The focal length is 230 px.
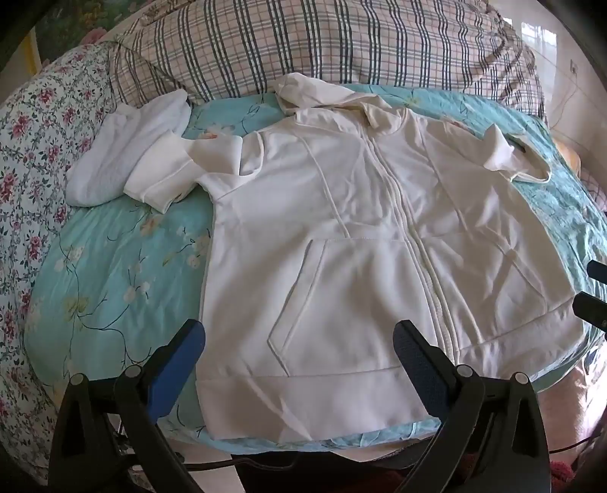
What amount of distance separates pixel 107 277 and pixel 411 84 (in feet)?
2.782

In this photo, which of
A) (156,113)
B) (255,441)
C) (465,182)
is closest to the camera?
(255,441)

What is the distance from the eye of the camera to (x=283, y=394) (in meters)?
0.193

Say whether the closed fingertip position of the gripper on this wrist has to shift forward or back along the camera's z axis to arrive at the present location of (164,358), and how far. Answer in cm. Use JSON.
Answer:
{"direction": "back", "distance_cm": 6.0}

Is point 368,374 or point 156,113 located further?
point 156,113

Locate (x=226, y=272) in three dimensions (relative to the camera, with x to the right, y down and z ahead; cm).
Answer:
(-8.9, 2.4, 28.0)

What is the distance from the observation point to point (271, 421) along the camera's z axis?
0.178 meters

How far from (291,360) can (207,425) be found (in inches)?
4.57

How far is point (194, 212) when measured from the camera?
34.8cm

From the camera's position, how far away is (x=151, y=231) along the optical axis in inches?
13.24

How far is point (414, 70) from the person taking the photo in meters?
0.447

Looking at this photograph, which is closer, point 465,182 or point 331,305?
point 331,305

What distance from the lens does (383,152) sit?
0.391m

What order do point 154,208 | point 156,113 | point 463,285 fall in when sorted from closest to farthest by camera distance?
point 463,285 < point 154,208 < point 156,113

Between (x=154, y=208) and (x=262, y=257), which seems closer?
(x=262, y=257)

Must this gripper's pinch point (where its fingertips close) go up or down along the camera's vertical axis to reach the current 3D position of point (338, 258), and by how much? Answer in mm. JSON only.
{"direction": "up", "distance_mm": 29}

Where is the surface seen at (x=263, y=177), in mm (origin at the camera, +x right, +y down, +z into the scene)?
(-60, -129, 381)

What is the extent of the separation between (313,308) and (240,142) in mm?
355

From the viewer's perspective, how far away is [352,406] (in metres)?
0.181

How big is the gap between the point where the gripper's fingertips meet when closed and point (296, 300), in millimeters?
120

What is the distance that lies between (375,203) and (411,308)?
16.7cm

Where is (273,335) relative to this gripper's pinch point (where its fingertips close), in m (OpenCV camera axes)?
(-0.025, 0.049, 0.097)

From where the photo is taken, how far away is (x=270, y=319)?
0.238 meters

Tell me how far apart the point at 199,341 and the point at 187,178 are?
39.7cm

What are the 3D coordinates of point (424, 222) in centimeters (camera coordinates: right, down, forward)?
(17.9, -4.4, 29.6)

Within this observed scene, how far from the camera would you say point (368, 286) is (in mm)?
250

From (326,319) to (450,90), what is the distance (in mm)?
749
